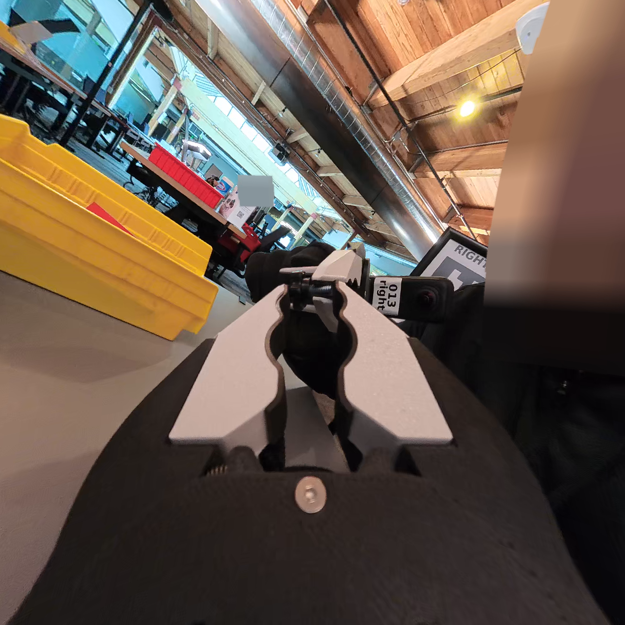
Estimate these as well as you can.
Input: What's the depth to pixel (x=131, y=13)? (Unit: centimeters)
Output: 473.4cm
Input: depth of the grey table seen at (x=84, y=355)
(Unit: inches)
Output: 9.5in
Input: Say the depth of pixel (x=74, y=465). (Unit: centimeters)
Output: 16.9cm
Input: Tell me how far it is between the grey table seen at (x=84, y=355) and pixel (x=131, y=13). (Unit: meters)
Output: 7.691m
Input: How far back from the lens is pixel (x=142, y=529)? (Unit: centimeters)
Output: 4.5cm
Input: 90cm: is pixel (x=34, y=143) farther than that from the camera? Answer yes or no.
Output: no
